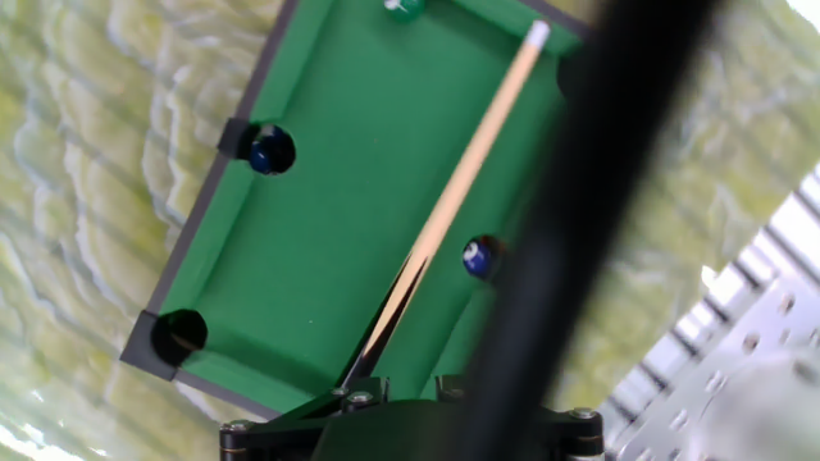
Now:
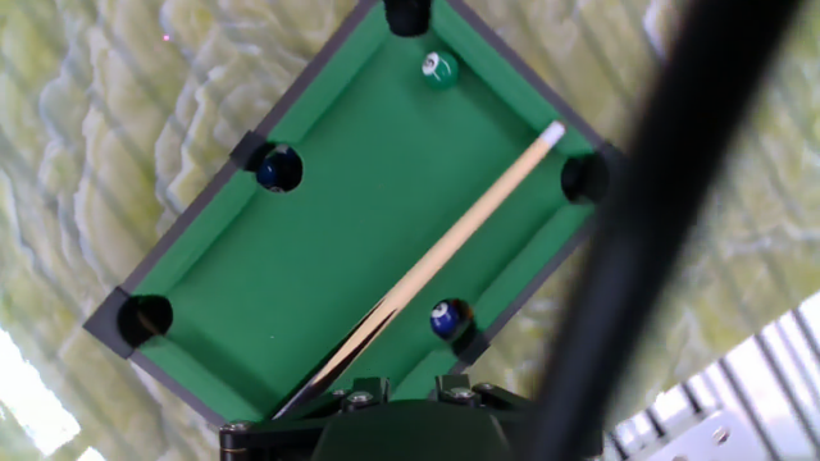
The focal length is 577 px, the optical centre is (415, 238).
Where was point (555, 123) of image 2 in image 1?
[537, 23]
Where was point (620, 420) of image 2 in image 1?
[680, 317]
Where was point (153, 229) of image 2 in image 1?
[163, 249]
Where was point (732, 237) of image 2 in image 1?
[744, 98]
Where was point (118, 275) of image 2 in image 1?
[141, 304]
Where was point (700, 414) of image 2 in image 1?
[758, 288]
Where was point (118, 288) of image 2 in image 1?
[144, 312]
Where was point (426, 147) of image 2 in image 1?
[411, 87]
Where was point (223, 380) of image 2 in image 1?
[274, 377]
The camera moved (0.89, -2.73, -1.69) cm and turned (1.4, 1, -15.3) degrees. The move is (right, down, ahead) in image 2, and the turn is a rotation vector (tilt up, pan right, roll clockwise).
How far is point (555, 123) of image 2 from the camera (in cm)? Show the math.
Same point in image 1: (537, 23)
Lens distortion: small
With the camera's turn undone = (537, 23) rotated by (-1.4, -1, 15.3) degrees = (576, 77)
Disparity in y = 77 - 123 = -46 px
Pixels from centre = 77 - 238 = -161 px
Depth = (focal length * move down - pixels from centre * move ahead) / disparity = (577 * (-2.73) - (-161) * (-1.69)) / (-46) = (-1575.21 - 272.09) / (-46) = -1847.3 / (-46) = 40.2 cm
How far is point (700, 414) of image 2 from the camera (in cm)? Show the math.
Same point in image 1: (758, 288)
Lens distortion: small
With the camera's turn undone = (758, 288) rotated by (-1.4, -1, 15.3) degrees = (719, 389)
Disparity in y = 389 - 414 = -25 px
Pixels from centre = 389 - 238 = 151 px
Depth = (focal length * move down - pixels from centre * move ahead) / disparity = (577 * (-2.73) - 151 * (-1.69)) / (-25) = (-1575.21 - (-255.19)) / (-25) = -1320.02 / (-25) = 52.8 cm
